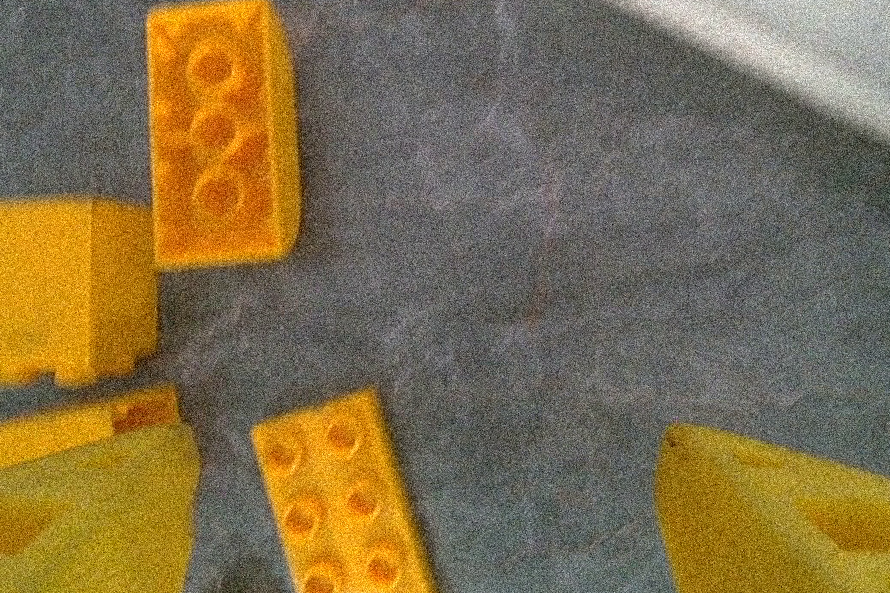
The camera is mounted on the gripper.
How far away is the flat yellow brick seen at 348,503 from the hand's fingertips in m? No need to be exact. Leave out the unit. 0.08
